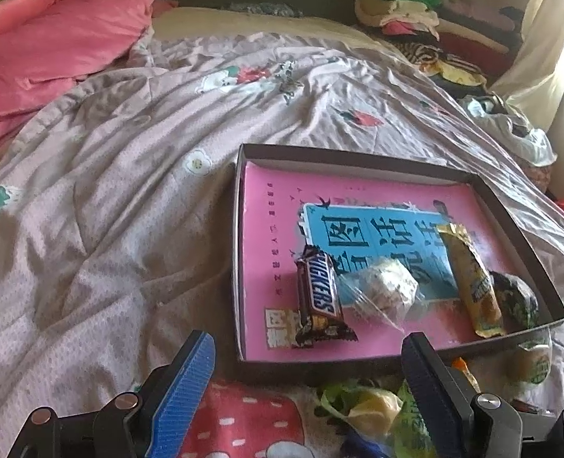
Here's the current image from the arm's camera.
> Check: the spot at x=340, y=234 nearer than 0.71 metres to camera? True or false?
True
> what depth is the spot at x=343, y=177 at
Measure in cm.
~34.8 centimetres
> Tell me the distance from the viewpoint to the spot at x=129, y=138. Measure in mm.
~337 millimetres
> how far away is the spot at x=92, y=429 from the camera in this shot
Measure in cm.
~6.2 centimetres
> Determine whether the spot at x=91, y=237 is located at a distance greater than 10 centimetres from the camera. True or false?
True
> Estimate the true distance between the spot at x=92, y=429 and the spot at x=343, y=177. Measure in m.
~0.328 metres
